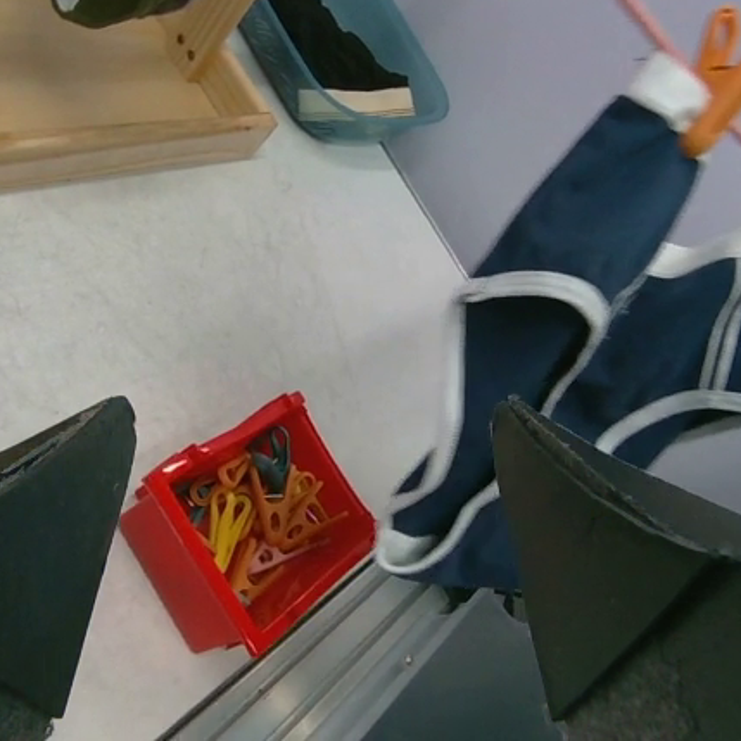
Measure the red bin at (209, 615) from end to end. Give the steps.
Physical size ≈ 16.3 cm
Endpoints: (155, 590), (345, 480)
Apparent size = √((345 - 155)² + (590 - 480)²) = 220 px
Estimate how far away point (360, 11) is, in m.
0.931
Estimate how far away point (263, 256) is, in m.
0.656
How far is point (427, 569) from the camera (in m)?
0.317
